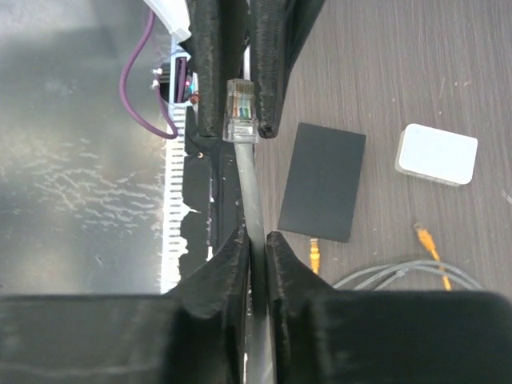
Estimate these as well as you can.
Prompt: Okay, and how long is the white box? Tell me briefly.
Response: close to 4.3 inches

Prompt: For a two-finger grasp, how wide is the white box? Tell me briefly.
Response: Maybe 3.0 inches.

